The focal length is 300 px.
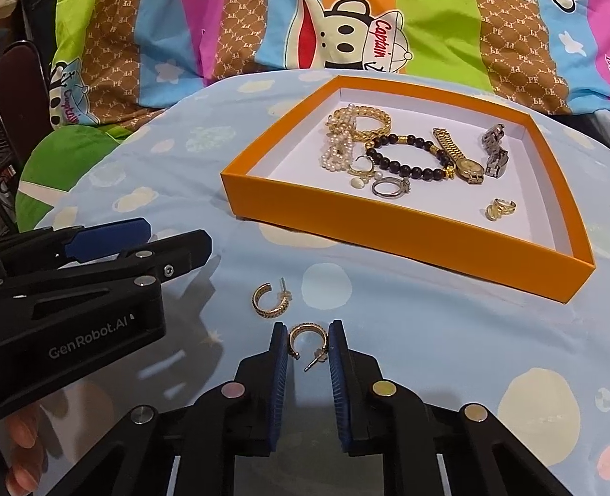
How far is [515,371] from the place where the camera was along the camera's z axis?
100 mm

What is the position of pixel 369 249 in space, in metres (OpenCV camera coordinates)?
(0.034, 0.001, 0.156)

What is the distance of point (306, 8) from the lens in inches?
15.56

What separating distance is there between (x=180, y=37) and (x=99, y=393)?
0.647 meters

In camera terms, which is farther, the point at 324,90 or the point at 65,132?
the point at 65,132

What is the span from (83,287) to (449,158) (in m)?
0.231

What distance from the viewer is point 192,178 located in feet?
0.734

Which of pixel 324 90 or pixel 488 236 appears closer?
pixel 488 236

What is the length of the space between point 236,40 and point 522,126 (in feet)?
1.689

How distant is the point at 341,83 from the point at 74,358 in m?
0.319

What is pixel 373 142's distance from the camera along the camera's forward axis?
0.222 meters

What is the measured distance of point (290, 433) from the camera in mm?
99

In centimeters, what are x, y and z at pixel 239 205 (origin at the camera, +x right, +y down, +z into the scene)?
(-3.9, -2.5, 17.4)

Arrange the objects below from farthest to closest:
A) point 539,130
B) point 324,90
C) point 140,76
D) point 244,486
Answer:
1. point 140,76
2. point 324,90
3. point 539,130
4. point 244,486

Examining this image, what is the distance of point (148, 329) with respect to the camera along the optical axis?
7.9cm

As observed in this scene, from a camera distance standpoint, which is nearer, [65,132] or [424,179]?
[424,179]

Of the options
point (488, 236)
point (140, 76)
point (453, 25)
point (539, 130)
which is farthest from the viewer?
point (140, 76)

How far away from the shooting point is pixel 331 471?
8.7 cm

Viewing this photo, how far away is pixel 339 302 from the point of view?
13.7cm

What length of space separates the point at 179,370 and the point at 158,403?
0.019m

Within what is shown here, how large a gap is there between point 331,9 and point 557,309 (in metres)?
0.518

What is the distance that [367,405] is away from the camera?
7.3 cm

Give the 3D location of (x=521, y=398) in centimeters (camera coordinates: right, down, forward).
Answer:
(9.3, 6.4, 9.1)
